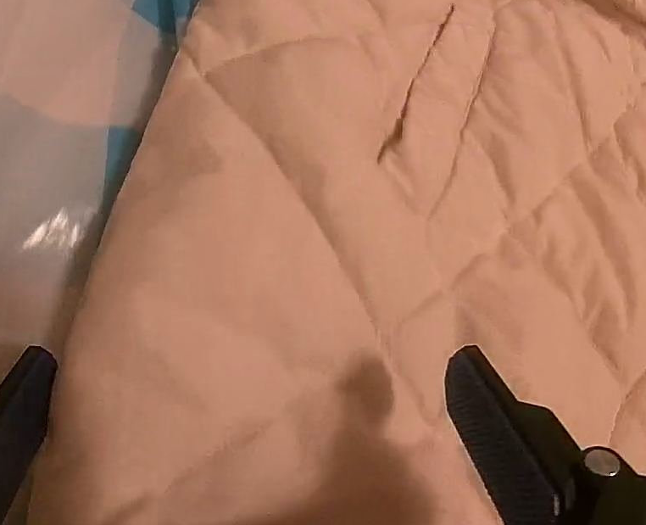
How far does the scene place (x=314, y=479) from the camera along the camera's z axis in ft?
0.407

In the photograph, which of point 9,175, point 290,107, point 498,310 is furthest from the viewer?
point 498,310

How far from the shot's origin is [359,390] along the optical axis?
0.136 m

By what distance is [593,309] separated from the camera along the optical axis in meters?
0.193

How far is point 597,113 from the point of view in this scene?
236 millimetres

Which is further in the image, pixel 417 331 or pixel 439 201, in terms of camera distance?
pixel 439 201

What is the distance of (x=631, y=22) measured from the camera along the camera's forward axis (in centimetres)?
31.2

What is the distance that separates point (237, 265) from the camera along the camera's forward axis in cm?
13.0

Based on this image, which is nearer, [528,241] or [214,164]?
[214,164]

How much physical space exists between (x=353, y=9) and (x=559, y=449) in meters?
0.161

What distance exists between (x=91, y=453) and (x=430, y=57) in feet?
0.582

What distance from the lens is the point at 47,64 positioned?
129mm

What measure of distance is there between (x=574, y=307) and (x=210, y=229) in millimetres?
144

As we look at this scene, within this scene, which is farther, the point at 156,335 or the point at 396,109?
the point at 396,109

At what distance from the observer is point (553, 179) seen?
0.201m

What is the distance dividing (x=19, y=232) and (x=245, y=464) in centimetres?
8.3

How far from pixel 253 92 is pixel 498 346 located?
0.372ft

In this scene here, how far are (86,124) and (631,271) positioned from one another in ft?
0.730

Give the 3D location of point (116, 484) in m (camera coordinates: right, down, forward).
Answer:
(-0.043, 0.050, 0.100)

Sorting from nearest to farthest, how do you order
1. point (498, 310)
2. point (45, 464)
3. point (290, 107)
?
point (45, 464), point (290, 107), point (498, 310)

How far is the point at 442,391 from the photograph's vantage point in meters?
0.154

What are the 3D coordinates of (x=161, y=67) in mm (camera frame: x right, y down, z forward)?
(-54, -66, 162)

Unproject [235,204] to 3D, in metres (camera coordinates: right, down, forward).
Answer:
(-0.023, -0.015, 0.134)
